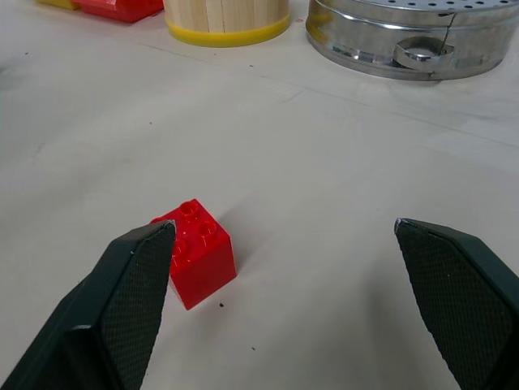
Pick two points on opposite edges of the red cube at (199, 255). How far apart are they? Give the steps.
Physical size ~ 4.3 cm
Endpoints: (182, 204), (212, 292)
Size in the image = sqrt((212 - 182)**2 + (292 - 204)**2) = 93 px
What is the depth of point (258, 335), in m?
0.136
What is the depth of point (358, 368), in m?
0.118
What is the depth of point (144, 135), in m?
0.245
